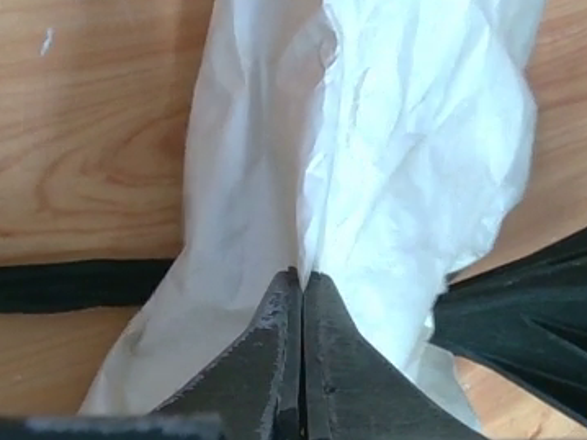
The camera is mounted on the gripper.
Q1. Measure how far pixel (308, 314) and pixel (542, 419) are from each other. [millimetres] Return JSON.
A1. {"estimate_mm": 245}

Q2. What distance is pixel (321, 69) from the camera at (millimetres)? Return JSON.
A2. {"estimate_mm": 150}

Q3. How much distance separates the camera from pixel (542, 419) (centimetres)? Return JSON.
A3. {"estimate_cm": 32.2}

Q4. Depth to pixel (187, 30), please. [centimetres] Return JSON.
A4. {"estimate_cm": 19.4}

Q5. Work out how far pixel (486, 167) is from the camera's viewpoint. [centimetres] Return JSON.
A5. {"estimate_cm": 19.5}

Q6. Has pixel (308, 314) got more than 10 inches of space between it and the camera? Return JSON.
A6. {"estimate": false}

